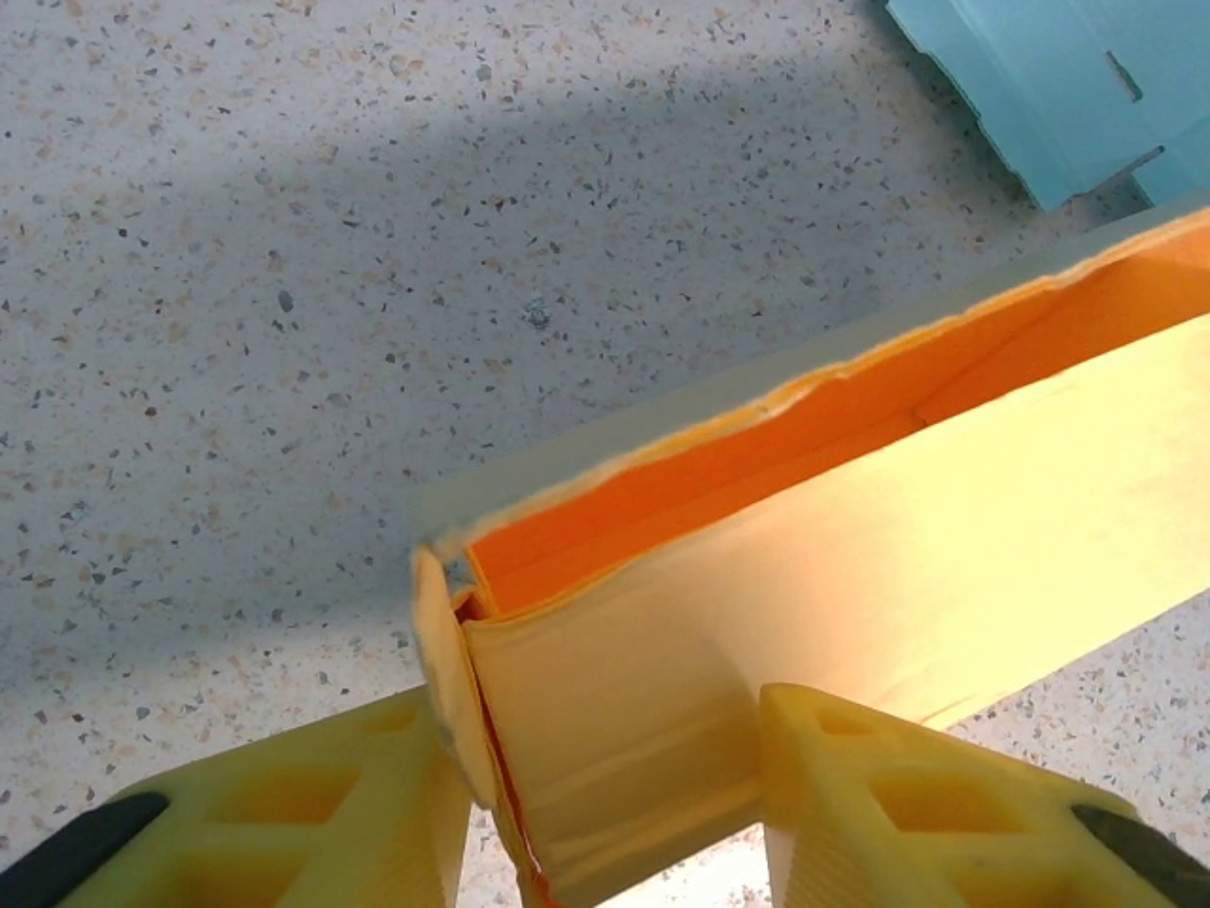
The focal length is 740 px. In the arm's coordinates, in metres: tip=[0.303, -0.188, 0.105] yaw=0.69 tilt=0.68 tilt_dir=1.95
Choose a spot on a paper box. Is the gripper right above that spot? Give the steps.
Paper box: at (900, 515)
Going straight down, the gripper lands at: (615, 723)
Error right in the image ≈ 0.039 m
Error up in the image ≈ 0.026 m
Image right, in the arm's axes = (cos(yaw), sin(yaw)) = (cos(0.69), sin(0.69)) = (0.771, 0.637)
Image up, in the arm's axes = (-sin(yaw), cos(yaw)) = (-0.637, 0.771)
Move = error right × image right + error up × image up = 0.039 × (0.771, 0.637) + 0.026 × (-0.637, 0.771) = (0.014, 0.045) m
New position = tip + move = (0.303, -0.188) + (0.014, 0.045) = (0.317, -0.143) m
Distance to move = √(0.014² + 0.045²) = 0.047 m
Lined up (within 0.02 m)? 0.047 ≥ 0.02, so no
